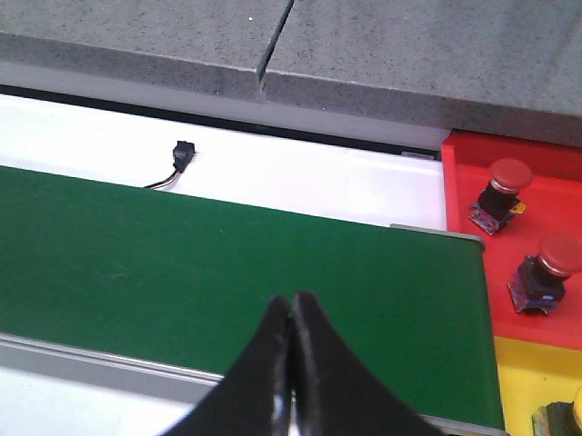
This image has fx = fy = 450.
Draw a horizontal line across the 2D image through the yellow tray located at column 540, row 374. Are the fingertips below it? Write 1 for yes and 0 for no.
0.
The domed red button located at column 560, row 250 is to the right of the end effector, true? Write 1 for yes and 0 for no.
1
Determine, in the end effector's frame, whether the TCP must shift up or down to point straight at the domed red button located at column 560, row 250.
The gripper should go down.
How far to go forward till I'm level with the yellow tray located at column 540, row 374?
20.3 centimeters ahead.
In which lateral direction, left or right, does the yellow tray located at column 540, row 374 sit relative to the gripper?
For the yellow tray located at column 540, row 374, it's right.
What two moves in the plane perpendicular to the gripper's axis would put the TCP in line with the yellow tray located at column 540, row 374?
It's 20.3 centimeters right and 18.8 centimeters down.
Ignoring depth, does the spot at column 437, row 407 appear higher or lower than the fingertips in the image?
In the image, the spot at column 437, row 407 appears lower than the fingertips.
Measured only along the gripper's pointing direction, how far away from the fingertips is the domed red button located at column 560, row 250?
Around 23.0 centimeters to go.
